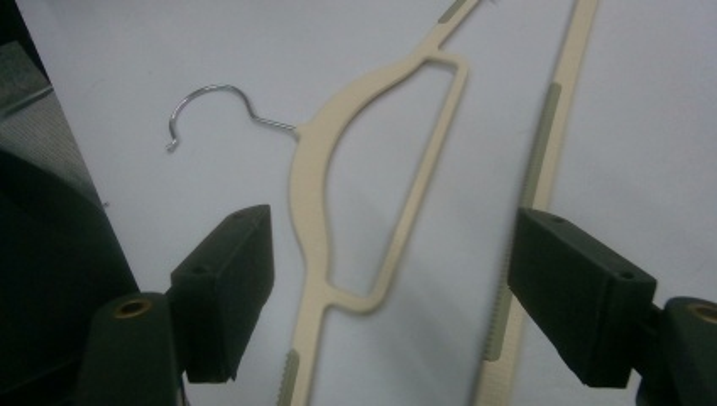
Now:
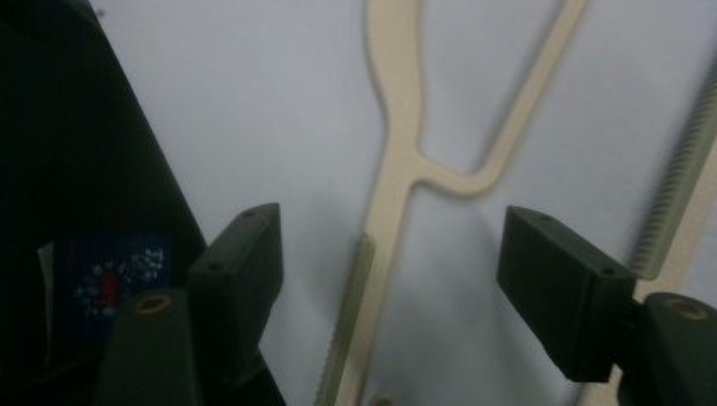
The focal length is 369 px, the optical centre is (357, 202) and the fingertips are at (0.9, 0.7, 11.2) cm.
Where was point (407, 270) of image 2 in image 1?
[326, 375]
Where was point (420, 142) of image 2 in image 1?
[329, 277]
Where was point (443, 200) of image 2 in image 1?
[349, 317]
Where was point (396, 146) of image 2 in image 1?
[312, 282]
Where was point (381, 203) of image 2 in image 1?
[303, 325]
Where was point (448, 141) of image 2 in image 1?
[349, 273]
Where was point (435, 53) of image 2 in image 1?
[337, 212]
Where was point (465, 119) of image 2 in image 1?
[360, 256]
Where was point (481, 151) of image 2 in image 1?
[371, 278]
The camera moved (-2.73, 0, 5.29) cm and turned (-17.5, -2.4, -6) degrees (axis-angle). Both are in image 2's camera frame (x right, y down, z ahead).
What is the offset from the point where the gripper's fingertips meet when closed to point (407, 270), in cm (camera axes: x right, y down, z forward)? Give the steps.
In image 1: (326, 375)
Lens distortion: small
Without the rotation = (326, 375) rotated by (17.5, 2.4, 6) degrees = (333, 248)
Parallax in x = 333 - 407 = -74 px
Pixels from centre = 333 - 357 = -24 px
Depth = (focal length * move right - pixels from centre * move ahead) / parallax = (369 * (-2.73) - (-24) * 5.29) / (-74) = (-1007.37 - (-126.96)) / (-74) = -880.41 / (-74) = 11.9 cm
Right of the camera = (x - centre x) * depth / focal length = (407 - 357) * 11.9 / 369 = 1.6 cm
Down from the camera = (y - centre y) * depth / focal length = (270 - 202) * 11.9 / 369 = 2.2 cm
From the fingertips = (right, down, depth) - fingertips = (1.6, 2.2, 11.9) - (0.9, 0.7, 11.2) = (0.7, 1.5, 0.7) cm
If I closed now, would that point be between the fingertips? maybe
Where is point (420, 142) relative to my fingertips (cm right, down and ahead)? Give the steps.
In image 1: (329, 277)
Lens distortion: small
Without the rotation = (329, 277) rotated by (17.5, 2.4, 6) degrees = (343, 161)
Parallax in x = 343 - 420 = -77 px
Pixels from centre = 343 - 357 = -14 px
Depth = (focal length * move right - pixels from centre * move ahead) / parallax = (369 * (-2.73) - (-14) * 5.29) / (-77) = (-1007.37 - (-74.06)) / (-77) = -933.31 / (-77) = 12.1 cm
Right of the camera = (x - centre x) * depth / focal length = (420 - 357) * 12.1 / 369 = 2.1 cm
Down from the camera = (y - centre y) * depth / focal length = (142 - 202) * 12.1 / 369 = -2.0 cm
From the fingertips = (right, down, depth) - fingertips = (2.1, -2.0, 12.1) - (0.9, 0.7, 11.2) = (1.2, -2.7, 0.9) cm
If I closed now, would that point be between the fingertips? no
